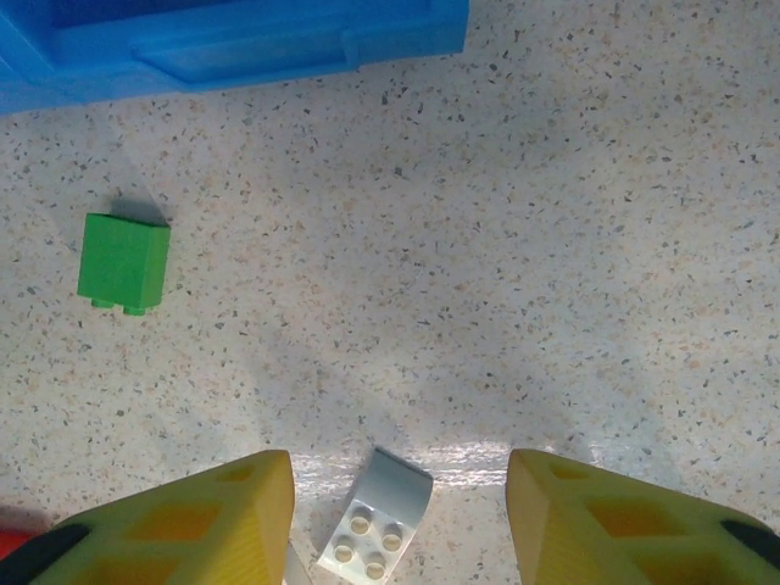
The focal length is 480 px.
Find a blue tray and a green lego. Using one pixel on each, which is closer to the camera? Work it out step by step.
Blue tray: pixel (68, 51), depth ≈ 16.0 cm
Green lego: pixel (126, 250), depth ≈ 21.0 cm
Comparison: 16.0 < 21.0
Closer to the camera: blue tray
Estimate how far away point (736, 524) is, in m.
0.062
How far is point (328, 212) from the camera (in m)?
0.216
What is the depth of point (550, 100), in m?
0.201
